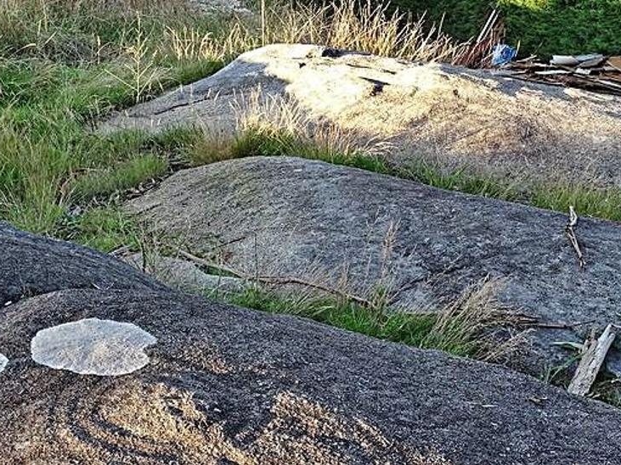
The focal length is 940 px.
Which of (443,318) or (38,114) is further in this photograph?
(38,114)

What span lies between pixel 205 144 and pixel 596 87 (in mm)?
4240

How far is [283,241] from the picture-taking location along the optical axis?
12.0 ft

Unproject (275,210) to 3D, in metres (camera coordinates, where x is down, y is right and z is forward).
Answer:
(-0.09, -0.14, 3.93)

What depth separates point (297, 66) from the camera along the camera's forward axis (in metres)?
6.83

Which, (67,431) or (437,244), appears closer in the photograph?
(67,431)

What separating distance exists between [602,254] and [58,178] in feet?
9.16

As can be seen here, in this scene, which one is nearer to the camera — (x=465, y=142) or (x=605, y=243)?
(x=605, y=243)

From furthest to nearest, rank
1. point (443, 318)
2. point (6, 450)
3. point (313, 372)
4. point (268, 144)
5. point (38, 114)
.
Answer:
point (38, 114) > point (268, 144) > point (443, 318) > point (313, 372) > point (6, 450)

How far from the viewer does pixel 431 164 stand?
522cm

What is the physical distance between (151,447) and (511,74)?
283 inches

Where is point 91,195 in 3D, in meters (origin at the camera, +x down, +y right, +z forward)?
(-0.18, -1.07, 4.69)

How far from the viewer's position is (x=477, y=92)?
597 cm

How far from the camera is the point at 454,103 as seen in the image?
5.83 metres

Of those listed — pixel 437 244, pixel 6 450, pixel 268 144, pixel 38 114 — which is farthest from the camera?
pixel 38 114

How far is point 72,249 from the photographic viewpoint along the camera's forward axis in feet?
8.43

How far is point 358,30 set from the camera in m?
8.63

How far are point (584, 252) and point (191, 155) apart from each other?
2.36 m

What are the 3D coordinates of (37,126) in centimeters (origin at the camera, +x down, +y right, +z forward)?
(-66, -170, 603)

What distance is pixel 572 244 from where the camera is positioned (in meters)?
3.49

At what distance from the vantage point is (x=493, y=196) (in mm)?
4825

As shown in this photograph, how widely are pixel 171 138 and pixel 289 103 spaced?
941 mm

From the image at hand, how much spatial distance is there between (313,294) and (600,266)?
1.06m
